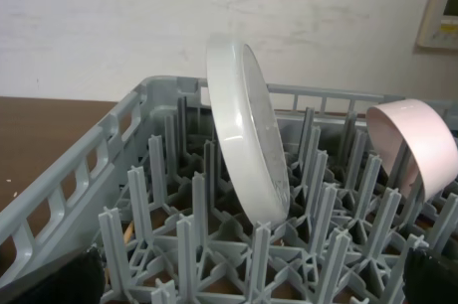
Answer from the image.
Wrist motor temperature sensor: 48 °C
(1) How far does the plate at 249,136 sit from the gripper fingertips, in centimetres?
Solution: 13.3 centimeters.
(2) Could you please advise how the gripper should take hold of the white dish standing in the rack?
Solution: Gently, by its upper rim
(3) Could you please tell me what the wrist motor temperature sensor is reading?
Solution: The wrist motor temperature sensor is reading 48 °C.
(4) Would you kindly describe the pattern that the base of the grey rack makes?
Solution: An open, crisscrossing lattice
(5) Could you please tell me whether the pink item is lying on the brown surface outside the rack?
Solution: No, it isn't
